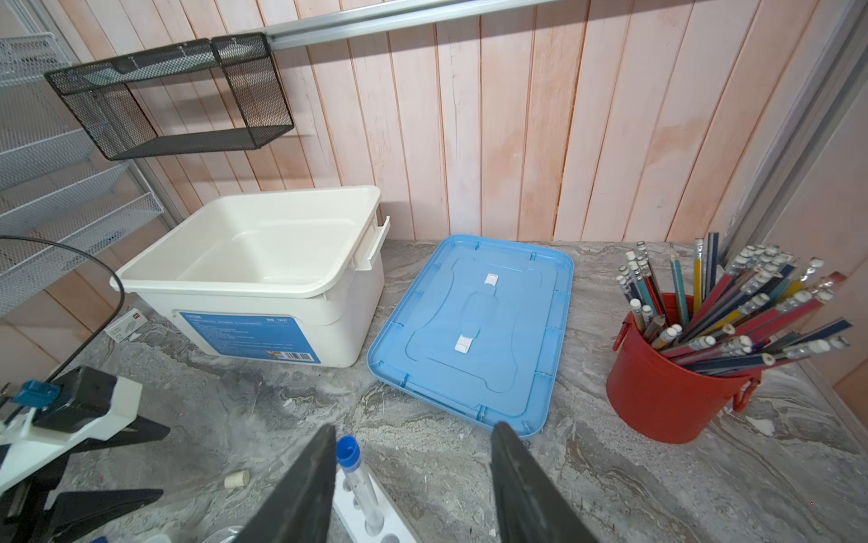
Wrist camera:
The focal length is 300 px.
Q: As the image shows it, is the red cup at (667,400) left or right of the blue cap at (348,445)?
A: Right.
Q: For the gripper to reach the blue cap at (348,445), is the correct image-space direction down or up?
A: Down.
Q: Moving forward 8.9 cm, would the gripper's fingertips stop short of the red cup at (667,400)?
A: Yes.
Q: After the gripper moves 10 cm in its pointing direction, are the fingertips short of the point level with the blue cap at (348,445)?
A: No.
